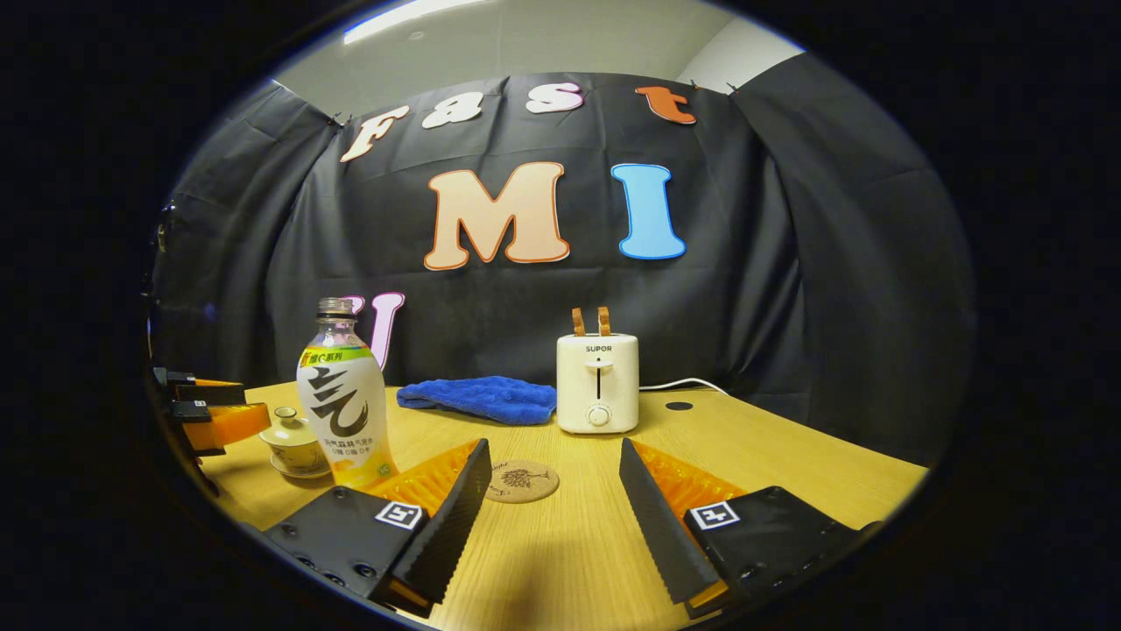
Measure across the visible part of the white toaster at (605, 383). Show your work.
Real size: about 13.0 cm
Edges: (557, 383), (638, 383)
Size in pixels = 638 - 557 = 81 px
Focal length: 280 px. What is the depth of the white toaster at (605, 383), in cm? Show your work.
Distance = focal length * real size / size in pixels = 280 * 13.0 / 81 = 44.9 cm
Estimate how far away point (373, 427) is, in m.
0.16
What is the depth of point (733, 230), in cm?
64.0
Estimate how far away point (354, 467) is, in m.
0.14
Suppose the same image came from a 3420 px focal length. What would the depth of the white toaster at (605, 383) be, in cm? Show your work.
Distance = focal length * real size / size in pixels = 3420 * 13.0 / 81 = 548.9 cm
